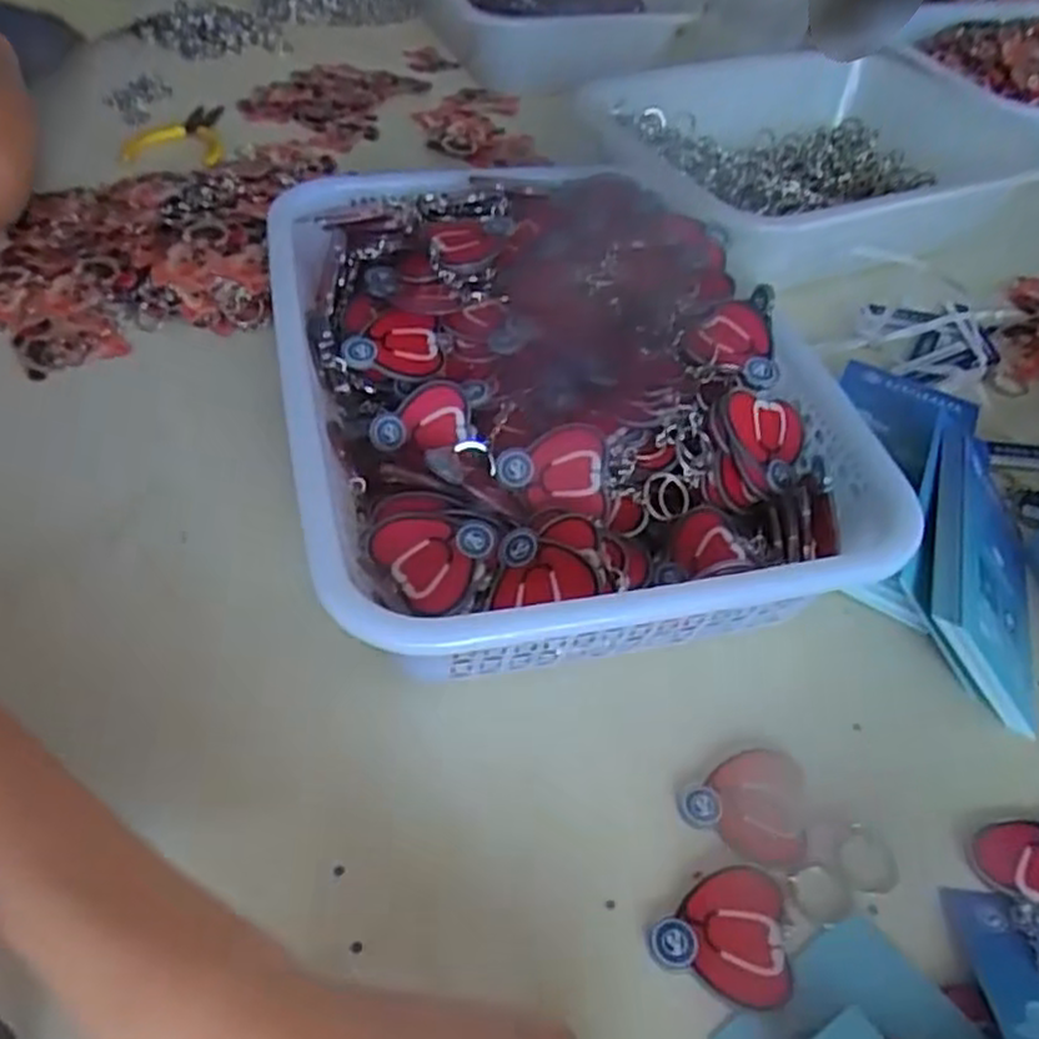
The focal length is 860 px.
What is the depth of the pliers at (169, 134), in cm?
72.7
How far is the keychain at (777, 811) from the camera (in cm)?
36.3
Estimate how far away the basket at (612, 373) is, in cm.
47.2
